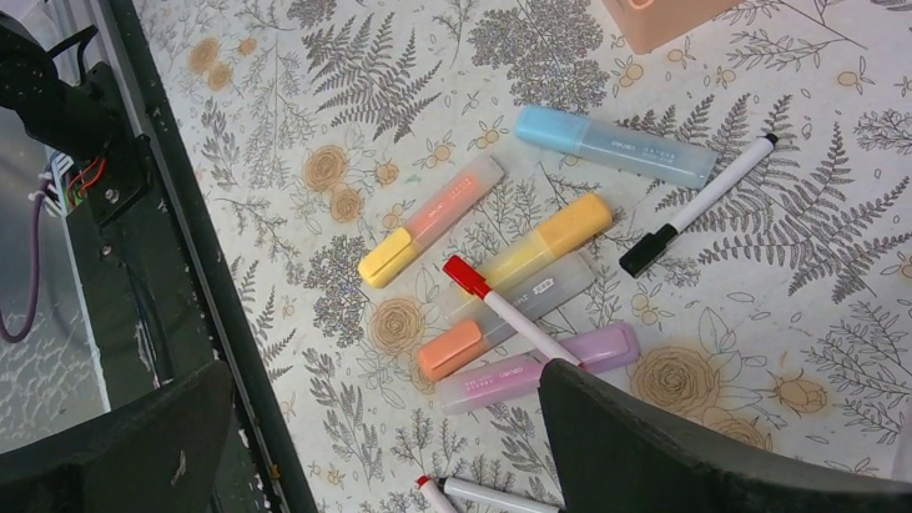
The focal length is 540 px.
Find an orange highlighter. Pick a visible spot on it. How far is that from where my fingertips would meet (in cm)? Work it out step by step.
Where the fingertips would meet: pixel (385, 372), depth: about 14.9 cm
Orange highlighter: pixel (436, 217), depth: about 36.3 cm
Forward = object depth - fingertip depth = 36.3 - 14.9 = 21.4 cm
Right of the fingertips: about 3.3 cm
Down from the fingertips: about -7.7 cm
Straight-line distance = sqrt(forward^2 + right^2 + down^2) = sqrt(21.4^2 + 3.3^2 + (-7.7)^2) = 23.0 cm
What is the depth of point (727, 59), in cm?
31.8
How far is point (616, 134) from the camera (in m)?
0.320
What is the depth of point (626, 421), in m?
0.096
